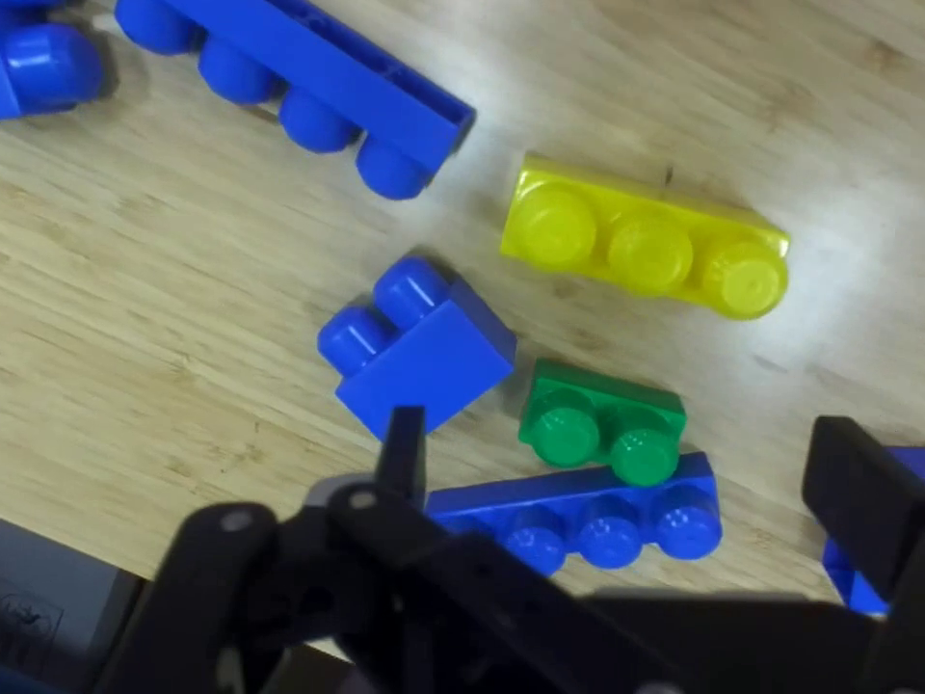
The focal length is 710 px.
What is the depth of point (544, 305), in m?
0.291
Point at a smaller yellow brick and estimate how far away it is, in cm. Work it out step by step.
Position in the image: (693, 252)
Edges: (511, 206), (787, 277)
Span in pixels = sqrt((787 - 511)^2 + (277 - 206)^2) = 285 px
Physical span ≈ 9.1 cm
Depth = focal length * physical span / span in pixels = 710 * 9.1 / 285 = 22.7 cm
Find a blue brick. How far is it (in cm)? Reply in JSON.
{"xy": [568, 512], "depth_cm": 29.8}
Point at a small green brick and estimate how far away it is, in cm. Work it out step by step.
Position in the image: (603, 420)
Edges: (525, 406), (679, 447)
Span in pixels = sqrt((679 - 525)^2 + (447 - 406)^2) = 159 px
Physical span ≈ 6.2 cm
Depth = focal length * physical span / span in pixels = 710 * 6.2 / 159 = 27.7 cm
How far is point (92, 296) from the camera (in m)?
0.305
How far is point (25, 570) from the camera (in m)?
0.593
